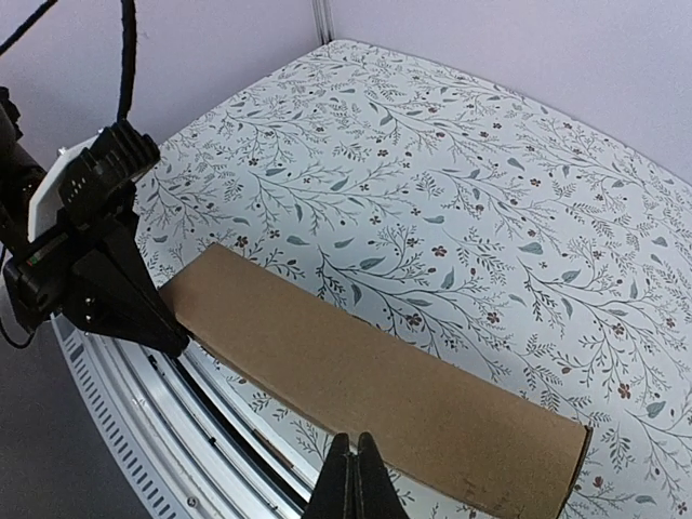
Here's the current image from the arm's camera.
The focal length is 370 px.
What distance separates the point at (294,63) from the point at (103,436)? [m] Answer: 0.817 m
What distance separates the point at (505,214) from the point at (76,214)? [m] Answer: 0.465 m
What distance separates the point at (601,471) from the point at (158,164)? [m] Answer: 0.795 m
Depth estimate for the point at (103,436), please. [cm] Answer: 33.2 cm
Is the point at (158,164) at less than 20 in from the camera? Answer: no
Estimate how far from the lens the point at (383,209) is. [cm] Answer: 48.3 cm
